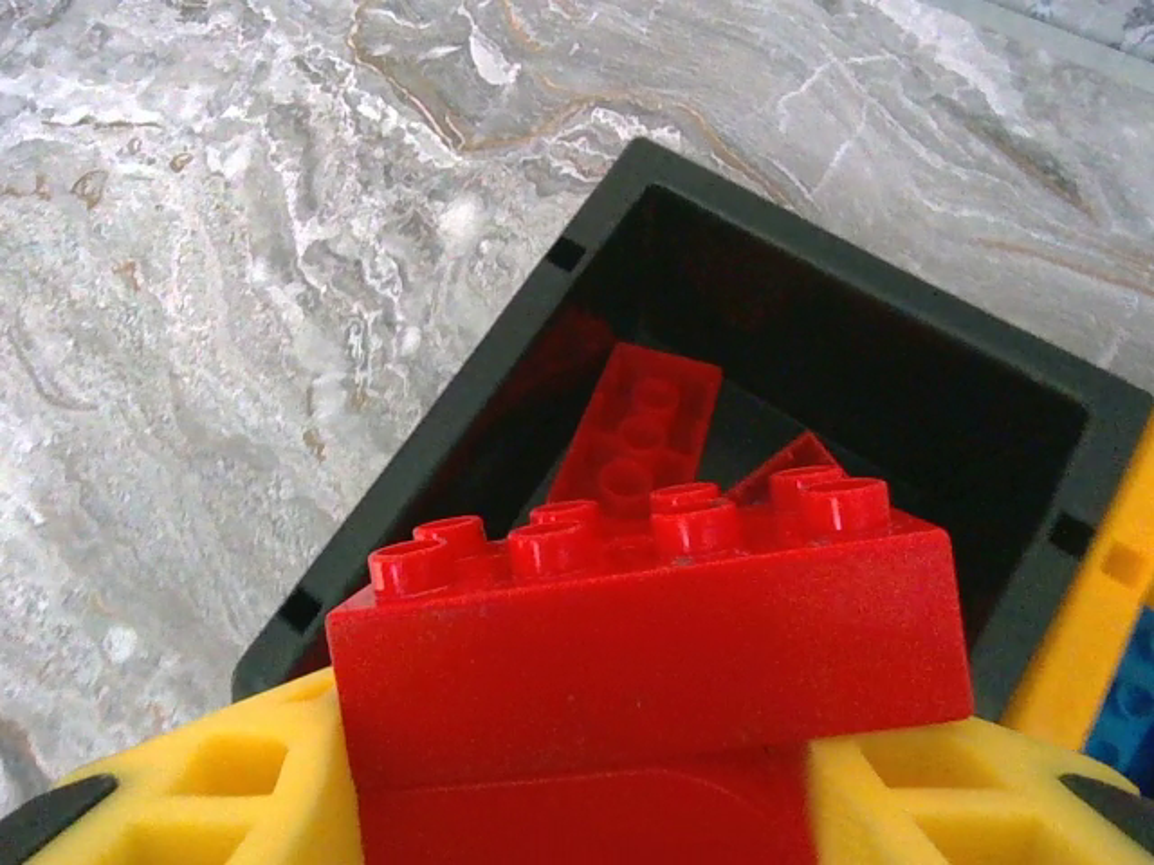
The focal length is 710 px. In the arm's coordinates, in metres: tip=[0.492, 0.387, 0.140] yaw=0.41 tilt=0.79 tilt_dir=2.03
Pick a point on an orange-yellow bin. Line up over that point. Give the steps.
Orange-yellow bin: at (1100, 613)
Where the gripper would land: (587, 699)
Gap right in the picture ≈ 0.090 m
Gap up in the picture ≈ 0.011 m
Picture right, in the arm's axes = (cos(yaw), sin(yaw)) = (cos(0.41), sin(0.41)) = (0.917, 0.399)
Picture up, in the arm's axes = (-sin(yaw), cos(yaw)) = (-0.399, 0.917)
Move = gap right * picture right + gap up * picture up = 0.090 * (0.917, 0.399) + 0.011 * (-0.399, 0.917) = (0.078, 0.046) m
Target = tip + move = (0.492, 0.387) + (0.078, 0.046) = (0.570, 0.433) m
Distance to move = sqrt(0.078^2 + 0.046^2) = 0.091 m
Lined up already (within 0.02 m)? 0.091 >= 0.02, so no
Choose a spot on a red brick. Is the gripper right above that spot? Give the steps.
Red brick: at (650, 633)
Where the gripper would land: (587, 699)
Gap right in the picture ≈ 0.008 m
Gap up in the picture ≈ 0.006 m
Picture right, in the arm's axes = (cos(yaw), sin(yaw)) = (cos(0.41), sin(0.41)) = (0.917, 0.399)
Picture up, in the arm's axes = (-sin(yaw), cos(yaw)) = (-0.399, 0.917)
Move = gap right * picture right + gap up * picture up = 0.008 * (0.917, 0.399) + 0.006 * (-0.399, 0.917) = (0.005, 0.009) m
Target = tip + move = (0.492, 0.387) + (0.005, 0.009) = (0.497, 0.396) m
Distance to move = sqrt(0.005^2 + 0.009^2) = 0.010 m
Lined up (within 0.02 m)? 0.010 < 0.02, so yes
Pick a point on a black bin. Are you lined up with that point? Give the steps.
Black bin: at (451, 449)
Where the gripper would land: (587, 699)
Gap right in the picture ≈ -0.029 m
Gap up in the picture ≈ 0.047 m
Picture right, in the arm's axes = (cos(yaw), sin(yaw)) = (cos(0.41), sin(0.41)) = (0.917, 0.399)
Picture up, in the arm's axes = (-sin(yaw), cos(yaw)) = (-0.399, 0.917)
Move = gap right * picture right + gap up * picture up = -0.029 * (0.917, 0.399) + 0.047 * (-0.399, 0.917) = (-0.045, 0.032) m
Target = tip + move = (0.492, 0.387) + (-0.045, 0.032) = (0.447, 0.419) m
Distance to move = sqrt((-0.045)^2 + 0.032^2) = 0.055 m
Lined up (within 0.02 m)? 0.055 >= 0.02, so no
